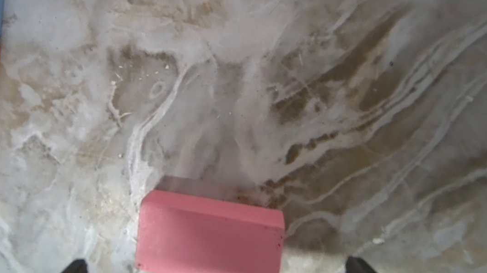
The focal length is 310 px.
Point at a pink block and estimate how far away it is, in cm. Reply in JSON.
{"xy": [210, 244], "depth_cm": 12.3}
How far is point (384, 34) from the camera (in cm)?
12.6
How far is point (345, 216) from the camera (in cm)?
13.2
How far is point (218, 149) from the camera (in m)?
0.138
